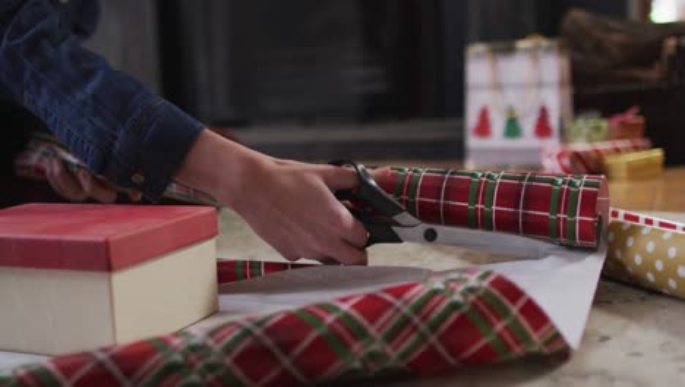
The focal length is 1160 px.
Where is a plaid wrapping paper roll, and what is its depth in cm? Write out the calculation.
Position in the image: (504, 201)
Edge pixels: (378, 183), (606, 213)
Apparent size = sqrt((606 - 378)^2 + (213 - 183)^2) = 230 px
Physical size: about 19.4 cm
Distance from the camera = focal length * physical size / apparent size = 1160 * 19.4 / 230 = 97.8 cm
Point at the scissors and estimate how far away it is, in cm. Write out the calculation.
Position in the image: (416, 230)
Edge pixels: (337, 195), (565, 248)
Apparent size = sqrt((565 - 337)^2 + (248 - 195)^2) = 234 px
Physical size: about 19.1 cm
Distance from the camera = focal length * physical size / apparent size = 1160 * 19.1 / 234 = 94.7 cm
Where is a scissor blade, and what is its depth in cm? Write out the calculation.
Position in the image: (477, 241)
Edge pixels: (392, 229), (562, 248)
Apparent size = sqrt((562 - 392)^2 + (248 - 229)^2) = 171 px
Physical size: about 14.3 cm
Distance from the camera = focal length * physical size / apparent size = 1160 * 14.3 / 171 = 97.0 cm
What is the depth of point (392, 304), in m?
0.772
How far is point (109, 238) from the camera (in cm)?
78.1
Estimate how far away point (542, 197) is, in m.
0.967
